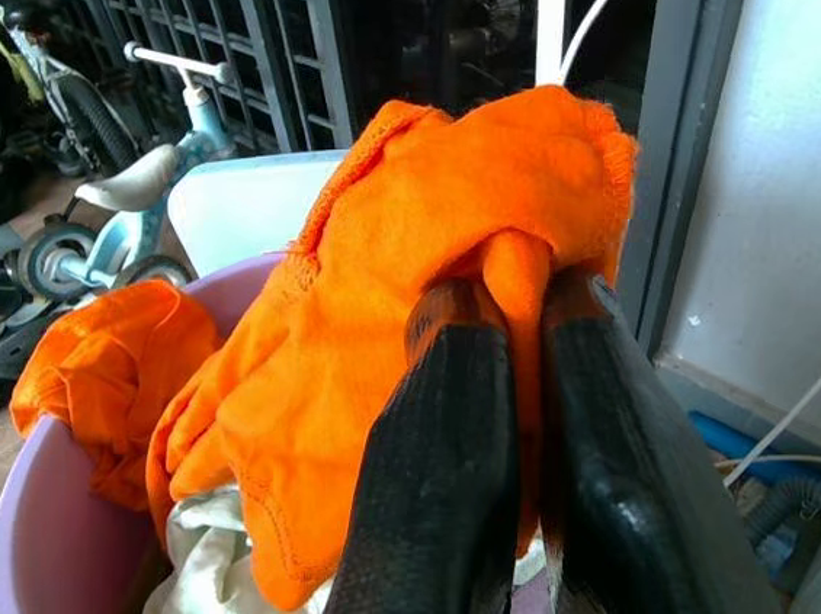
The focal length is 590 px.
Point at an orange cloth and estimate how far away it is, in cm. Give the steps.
Position in the image: (108, 366)
Edges: (82, 445), (154, 282)
Size in pixels = √((154 - 82)² + (445 - 282)²) = 178 px
Physical size ≈ 11.0 cm
Depth = focal length × physical size / size in pixels = 590 × 11.0 / 178 = 36.5 cm
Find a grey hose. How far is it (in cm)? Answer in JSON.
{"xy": [802, 491], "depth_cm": 83.9}
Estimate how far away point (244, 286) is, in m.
0.443
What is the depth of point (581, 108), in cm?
10.7
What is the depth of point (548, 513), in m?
0.070
